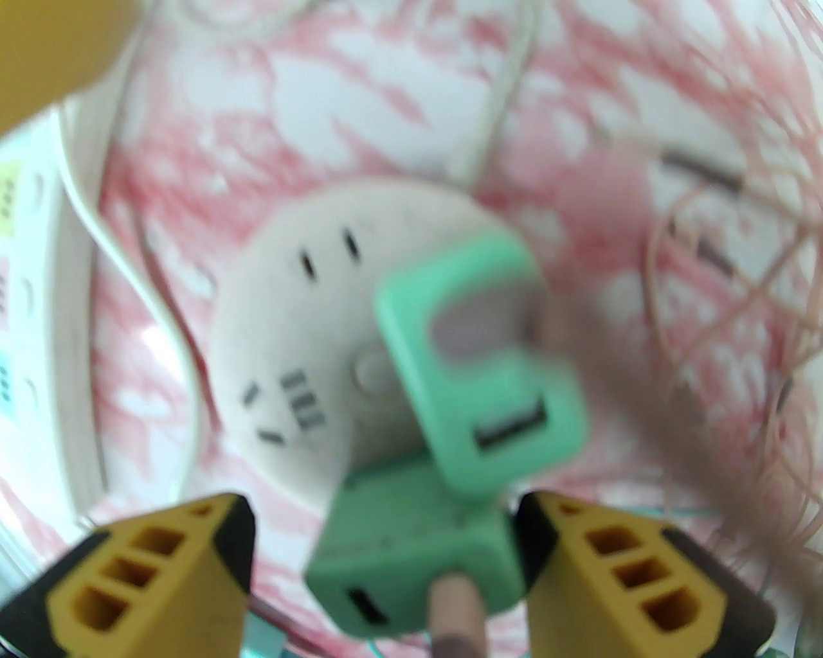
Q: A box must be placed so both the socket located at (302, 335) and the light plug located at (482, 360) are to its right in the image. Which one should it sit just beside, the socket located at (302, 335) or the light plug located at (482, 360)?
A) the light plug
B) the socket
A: B
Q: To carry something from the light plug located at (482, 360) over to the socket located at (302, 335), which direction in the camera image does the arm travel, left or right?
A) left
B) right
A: A
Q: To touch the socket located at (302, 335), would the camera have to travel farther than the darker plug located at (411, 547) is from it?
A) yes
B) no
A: A
